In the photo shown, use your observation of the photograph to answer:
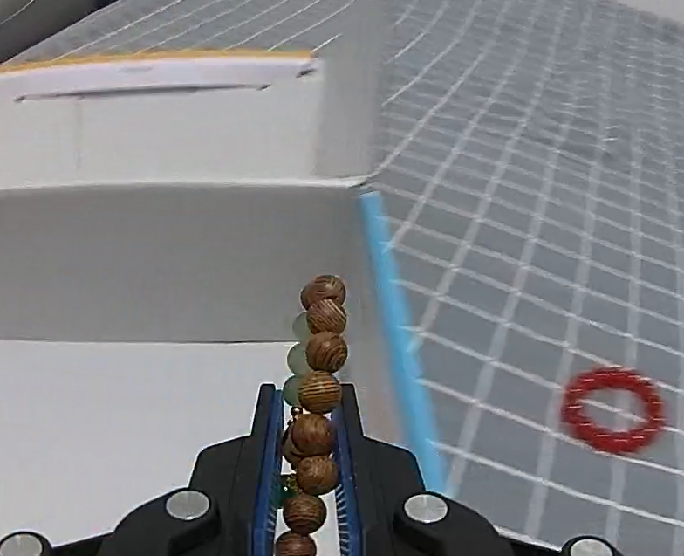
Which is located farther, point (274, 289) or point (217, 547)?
point (274, 289)

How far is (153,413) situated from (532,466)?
0.720ft

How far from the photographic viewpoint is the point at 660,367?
34.5cm

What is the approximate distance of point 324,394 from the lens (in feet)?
0.32

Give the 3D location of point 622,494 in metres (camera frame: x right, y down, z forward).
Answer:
(0.168, 0.128, 0.269)

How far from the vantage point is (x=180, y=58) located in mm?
439

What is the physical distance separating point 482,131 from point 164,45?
45.5 cm

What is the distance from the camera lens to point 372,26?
772mm

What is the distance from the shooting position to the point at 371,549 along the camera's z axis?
0.229ft

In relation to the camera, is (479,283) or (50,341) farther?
(479,283)

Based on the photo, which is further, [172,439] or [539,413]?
[539,413]

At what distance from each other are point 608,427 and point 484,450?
0.09m

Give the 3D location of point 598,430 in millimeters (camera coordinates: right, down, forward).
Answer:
(161, 95, 298)

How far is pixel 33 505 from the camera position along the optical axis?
0.771 ft

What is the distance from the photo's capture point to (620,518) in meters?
0.26

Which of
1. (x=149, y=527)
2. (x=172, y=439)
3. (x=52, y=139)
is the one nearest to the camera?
(x=149, y=527)

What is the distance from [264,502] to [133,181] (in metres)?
0.20

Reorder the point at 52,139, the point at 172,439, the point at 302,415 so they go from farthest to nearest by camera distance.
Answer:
the point at 52,139 > the point at 172,439 > the point at 302,415

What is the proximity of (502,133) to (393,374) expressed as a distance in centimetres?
46.1

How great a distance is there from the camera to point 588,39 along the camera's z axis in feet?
2.66

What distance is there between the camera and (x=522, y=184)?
19.72 inches

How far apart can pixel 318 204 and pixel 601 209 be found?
1.168ft

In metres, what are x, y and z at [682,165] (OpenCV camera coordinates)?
(0.445, -0.143, 0.588)
